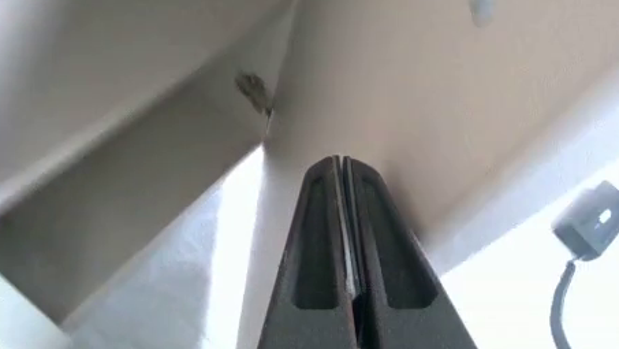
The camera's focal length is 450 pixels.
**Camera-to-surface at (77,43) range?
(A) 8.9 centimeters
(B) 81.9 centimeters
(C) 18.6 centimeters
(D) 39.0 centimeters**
D

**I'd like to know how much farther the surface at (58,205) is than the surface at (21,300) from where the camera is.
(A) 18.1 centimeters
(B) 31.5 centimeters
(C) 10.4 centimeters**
A

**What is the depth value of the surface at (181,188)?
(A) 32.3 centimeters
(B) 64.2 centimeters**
B

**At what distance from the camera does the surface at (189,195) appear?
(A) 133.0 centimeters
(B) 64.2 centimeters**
B

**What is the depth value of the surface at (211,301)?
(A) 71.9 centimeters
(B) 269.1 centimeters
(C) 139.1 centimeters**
A

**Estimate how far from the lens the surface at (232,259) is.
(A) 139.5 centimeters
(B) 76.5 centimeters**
B

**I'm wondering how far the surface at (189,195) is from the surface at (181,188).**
1.5 centimeters.

